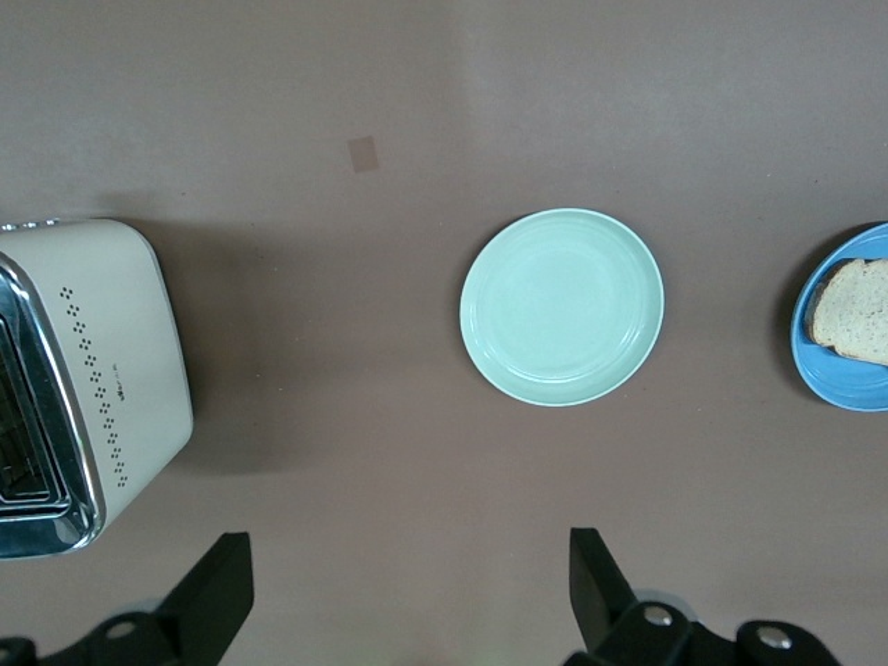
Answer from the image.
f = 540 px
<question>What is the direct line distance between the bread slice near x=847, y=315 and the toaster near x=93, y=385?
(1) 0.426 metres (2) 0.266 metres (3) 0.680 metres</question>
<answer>3</answer>
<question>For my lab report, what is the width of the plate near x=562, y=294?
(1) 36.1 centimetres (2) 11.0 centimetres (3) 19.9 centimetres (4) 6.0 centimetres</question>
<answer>3</answer>
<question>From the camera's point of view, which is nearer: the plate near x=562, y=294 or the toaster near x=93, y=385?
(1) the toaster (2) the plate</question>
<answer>1</answer>
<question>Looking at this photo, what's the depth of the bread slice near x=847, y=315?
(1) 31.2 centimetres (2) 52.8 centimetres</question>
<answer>2</answer>
